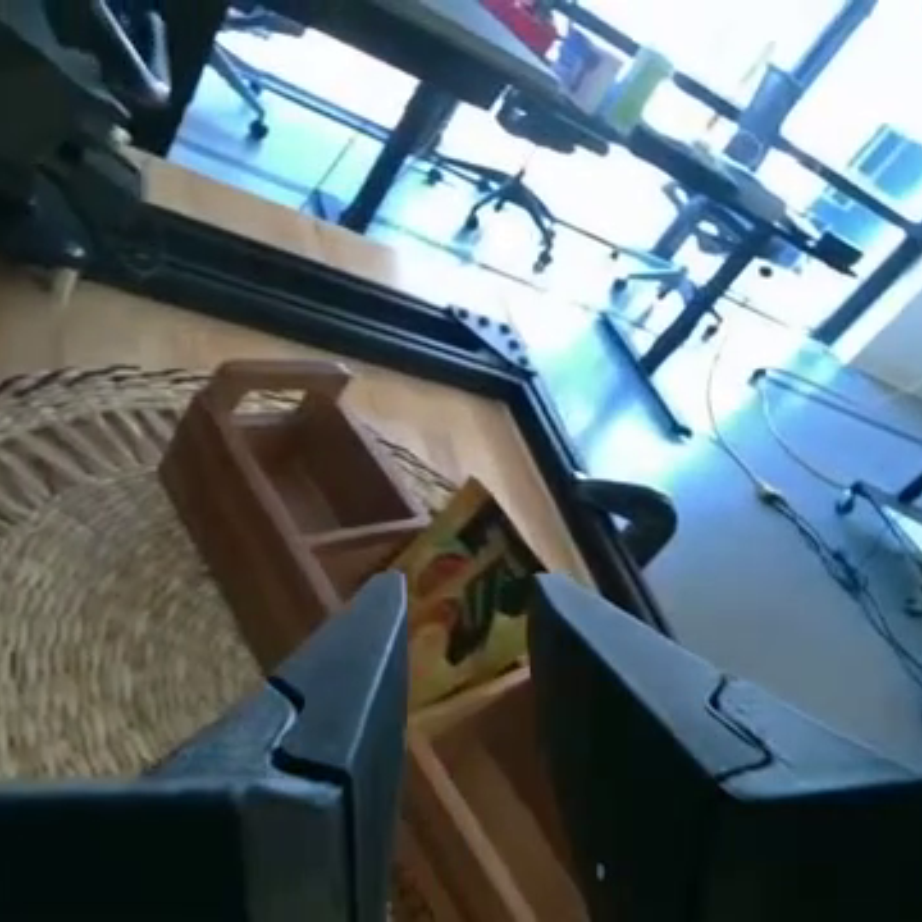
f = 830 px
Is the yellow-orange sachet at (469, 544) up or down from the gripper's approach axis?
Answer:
down
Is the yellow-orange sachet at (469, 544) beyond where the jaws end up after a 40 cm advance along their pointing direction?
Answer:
no
